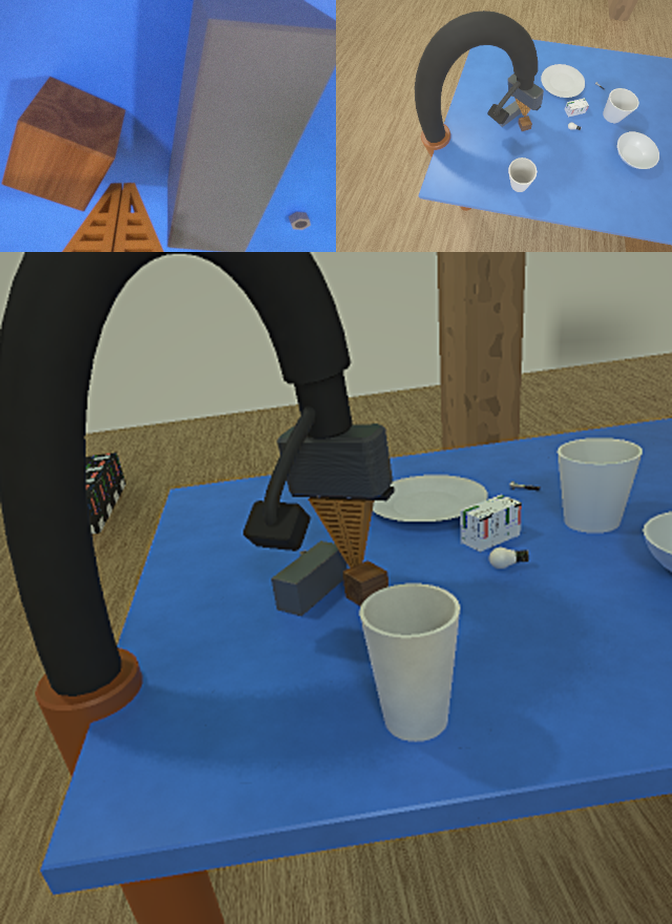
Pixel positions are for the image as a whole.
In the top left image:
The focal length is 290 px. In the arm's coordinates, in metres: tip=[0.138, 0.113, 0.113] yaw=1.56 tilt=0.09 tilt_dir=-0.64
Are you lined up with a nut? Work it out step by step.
Nut: pixel (299, 220)
Where the gripper would land: (128, 157)
Gap right in the picture ≈ 0.093 m
Gap up in the picture ≈ -0.040 m
Picture right, in the arm's axes = (cos(yaw), sin(yaw)) = (cos(1.56), sin(1.56)) = (0.011, 1.000)
Picture up, in the arm's axes = (-sin(yaw), cos(yaw)) = (-1.000, 0.011)
Move = gap right * picture right + gap up * picture up = 0.093 * (0.011, 1.000) + (-0.040) * (-1.000, 0.011) = (0.041, 0.093) m
New position = tip + move = (0.138, 0.113) + (0.041, 0.093) = (0.179, 0.206) m
Length of the move = sqrt(0.041^2 + 0.093^2) = 0.102 m
Lined up (within 0.02 m)? 0.102 >= 0.02, so no
